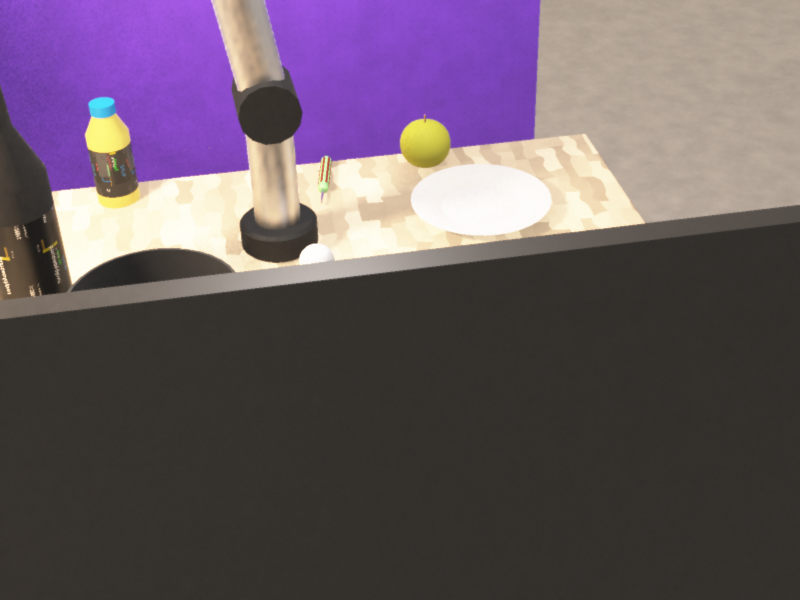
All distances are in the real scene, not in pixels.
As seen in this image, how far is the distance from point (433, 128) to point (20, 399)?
2.794 ft

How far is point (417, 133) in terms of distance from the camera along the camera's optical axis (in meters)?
1.481

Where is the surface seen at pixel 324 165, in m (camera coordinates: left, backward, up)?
(0.096, -1.504, 0.171)

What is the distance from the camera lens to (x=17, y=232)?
1.141m

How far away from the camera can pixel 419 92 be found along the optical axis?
5.938ft

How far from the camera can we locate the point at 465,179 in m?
1.473

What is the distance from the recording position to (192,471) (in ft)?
2.578

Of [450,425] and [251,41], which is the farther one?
[251,41]

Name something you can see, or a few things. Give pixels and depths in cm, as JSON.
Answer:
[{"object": "screwdriver", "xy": [324, 176], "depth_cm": 148.0}]

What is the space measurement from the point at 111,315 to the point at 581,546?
0.407 metres

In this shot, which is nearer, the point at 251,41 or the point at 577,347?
the point at 577,347

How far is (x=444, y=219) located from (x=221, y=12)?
36.6cm

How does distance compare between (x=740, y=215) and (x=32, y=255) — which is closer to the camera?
(x=740, y=215)

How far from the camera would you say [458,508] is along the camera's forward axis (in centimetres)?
85.1

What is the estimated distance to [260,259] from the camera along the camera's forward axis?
4.408ft

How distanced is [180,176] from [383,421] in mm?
1112

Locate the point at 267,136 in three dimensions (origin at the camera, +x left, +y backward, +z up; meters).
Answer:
(0.141, -1.257, 0.174)

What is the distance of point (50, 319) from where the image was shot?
699mm
